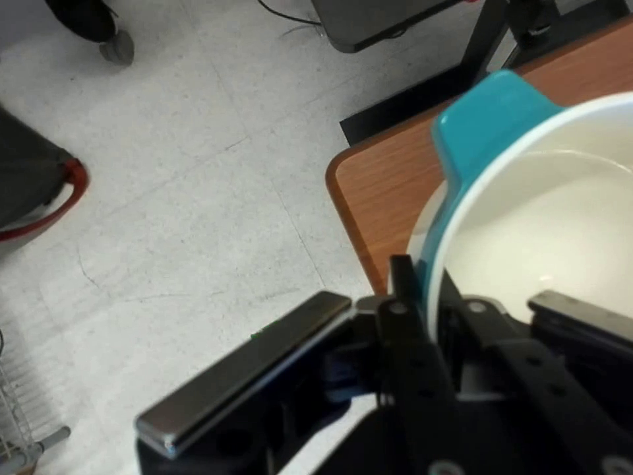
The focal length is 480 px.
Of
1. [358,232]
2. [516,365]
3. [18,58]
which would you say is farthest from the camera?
[18,58]

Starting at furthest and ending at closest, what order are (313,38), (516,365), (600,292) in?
(313,38) → (600,292) → (516,365)

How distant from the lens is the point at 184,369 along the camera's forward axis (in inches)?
41.31

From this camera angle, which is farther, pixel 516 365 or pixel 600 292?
pixel 600 292

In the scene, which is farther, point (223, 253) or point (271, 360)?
point (223, 253)

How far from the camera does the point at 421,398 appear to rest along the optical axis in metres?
0.087

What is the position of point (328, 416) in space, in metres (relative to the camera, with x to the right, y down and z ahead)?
(0.003, 0.044, 0.119)

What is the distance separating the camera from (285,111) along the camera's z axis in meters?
1.025

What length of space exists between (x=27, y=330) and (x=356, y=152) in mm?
1070

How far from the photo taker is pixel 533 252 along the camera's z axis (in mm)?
181

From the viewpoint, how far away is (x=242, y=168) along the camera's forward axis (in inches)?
40.69

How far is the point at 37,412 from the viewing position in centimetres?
109.1

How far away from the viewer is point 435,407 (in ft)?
0.276

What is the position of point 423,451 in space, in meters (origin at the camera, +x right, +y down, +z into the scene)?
(0.016, 0.032, 0.072)

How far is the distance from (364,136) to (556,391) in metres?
0.919

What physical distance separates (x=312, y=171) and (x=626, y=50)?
75.9 cm

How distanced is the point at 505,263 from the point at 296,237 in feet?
2.762

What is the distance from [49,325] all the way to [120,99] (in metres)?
0.522

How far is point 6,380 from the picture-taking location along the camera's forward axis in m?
1.086

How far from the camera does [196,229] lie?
1045mm

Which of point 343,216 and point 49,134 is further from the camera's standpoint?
point 49,134

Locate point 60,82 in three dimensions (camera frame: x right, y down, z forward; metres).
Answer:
(-0.566, -0.344, 1.094)

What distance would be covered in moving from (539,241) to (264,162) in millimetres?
884
